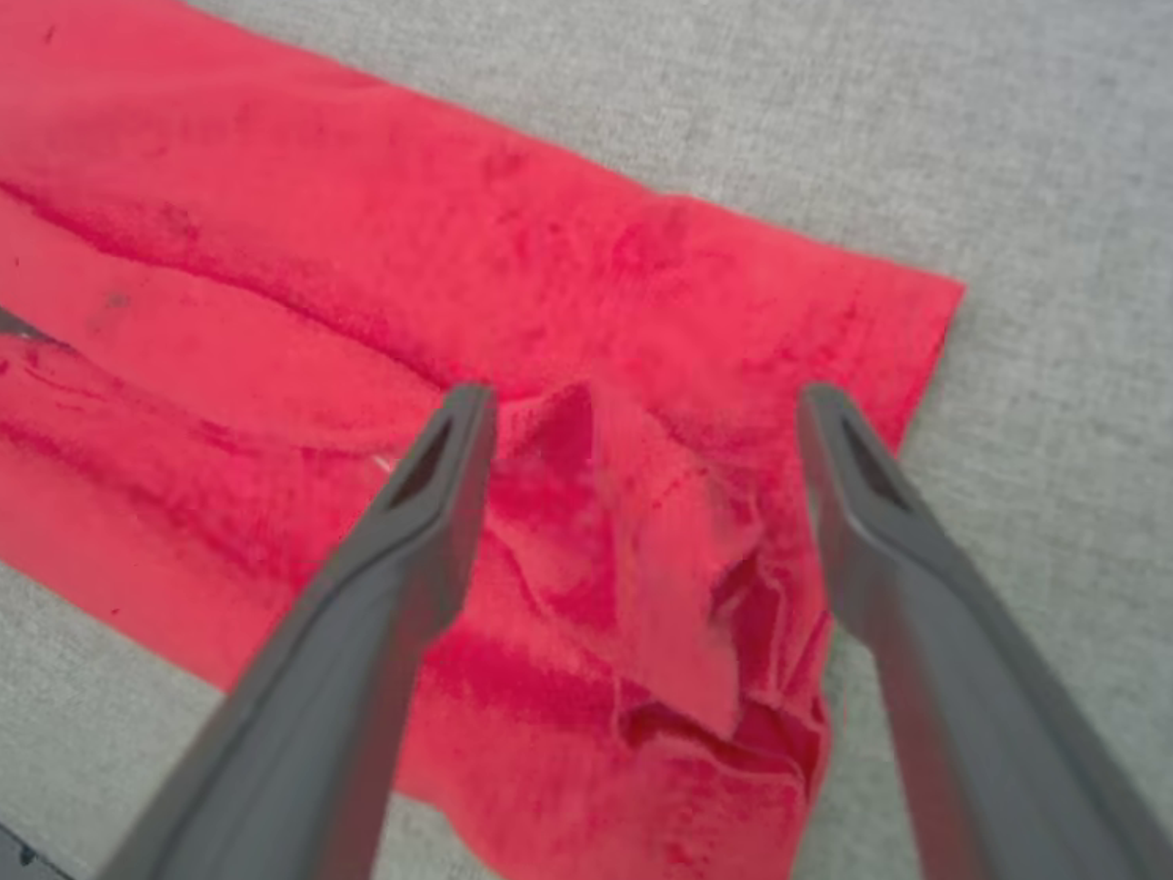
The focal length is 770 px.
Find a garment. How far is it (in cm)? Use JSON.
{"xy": [98, 262], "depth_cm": 18.1}
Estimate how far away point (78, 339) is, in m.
0.18
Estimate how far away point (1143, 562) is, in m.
0.13
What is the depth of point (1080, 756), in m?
0.06
